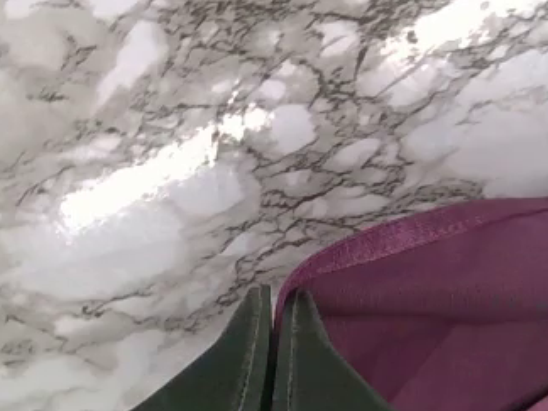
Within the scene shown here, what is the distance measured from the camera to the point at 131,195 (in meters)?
0.294

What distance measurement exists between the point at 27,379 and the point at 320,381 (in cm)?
24.5

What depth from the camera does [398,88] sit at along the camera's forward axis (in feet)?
0.963

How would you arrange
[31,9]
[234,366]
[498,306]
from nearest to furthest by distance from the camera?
[234,366]
[498,306]
[31,9]

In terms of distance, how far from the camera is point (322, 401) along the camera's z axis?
0.272ft

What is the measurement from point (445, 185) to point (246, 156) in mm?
91

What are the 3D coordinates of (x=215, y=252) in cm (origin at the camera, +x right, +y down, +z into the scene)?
(-2.6, 2.1, 29.7)

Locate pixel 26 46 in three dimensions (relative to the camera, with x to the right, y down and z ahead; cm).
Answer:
(-10.5, -6.7, 28.8)

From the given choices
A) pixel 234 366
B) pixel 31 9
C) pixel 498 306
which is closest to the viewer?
pixel 234 366

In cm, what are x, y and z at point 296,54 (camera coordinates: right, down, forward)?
(1.0, -6.6, 29.1)

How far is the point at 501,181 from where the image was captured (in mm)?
299

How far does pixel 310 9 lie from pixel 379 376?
0.160 metres

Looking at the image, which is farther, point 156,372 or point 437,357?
point 156,372

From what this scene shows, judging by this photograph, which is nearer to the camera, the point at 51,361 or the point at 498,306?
the point at 498,306

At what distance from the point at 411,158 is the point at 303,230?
5.9 centimetres

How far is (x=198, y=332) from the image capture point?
0.983ft

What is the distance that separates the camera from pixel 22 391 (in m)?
0.299

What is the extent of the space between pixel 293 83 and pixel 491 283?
12.0cm

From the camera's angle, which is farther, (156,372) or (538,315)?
(156,372)

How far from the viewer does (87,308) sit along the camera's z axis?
297mm

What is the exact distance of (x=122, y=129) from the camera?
29.2 centimetres

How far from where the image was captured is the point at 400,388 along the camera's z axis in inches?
10.92

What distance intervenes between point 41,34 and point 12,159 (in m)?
0.055
